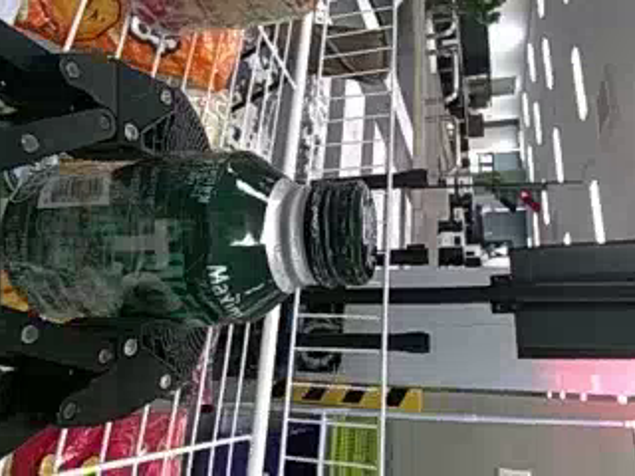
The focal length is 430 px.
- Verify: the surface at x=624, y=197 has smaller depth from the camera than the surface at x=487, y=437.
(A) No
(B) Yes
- A
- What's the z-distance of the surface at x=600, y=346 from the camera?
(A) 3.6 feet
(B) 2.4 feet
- A
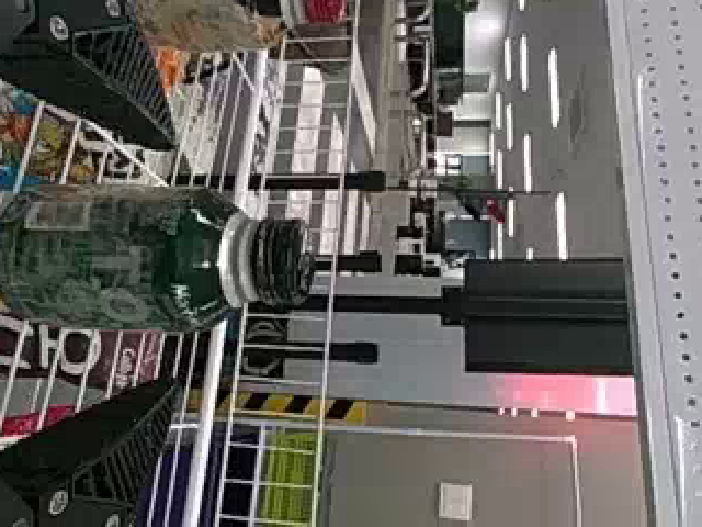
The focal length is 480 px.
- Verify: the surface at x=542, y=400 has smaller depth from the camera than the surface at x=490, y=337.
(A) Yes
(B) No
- B
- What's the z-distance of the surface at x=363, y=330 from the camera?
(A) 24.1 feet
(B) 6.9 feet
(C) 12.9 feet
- B
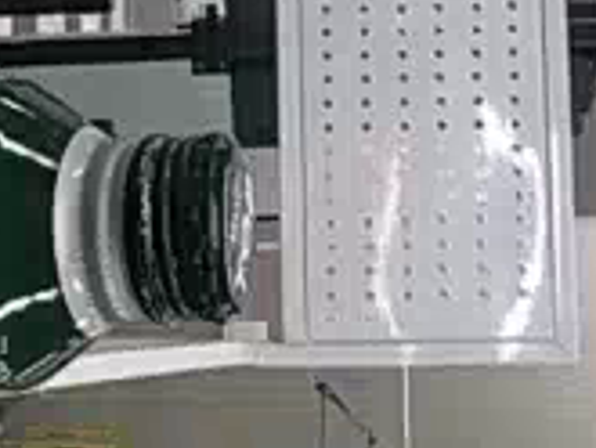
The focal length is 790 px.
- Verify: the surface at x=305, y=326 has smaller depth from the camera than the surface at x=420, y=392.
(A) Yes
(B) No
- A
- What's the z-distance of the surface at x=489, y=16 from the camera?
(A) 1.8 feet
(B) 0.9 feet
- A
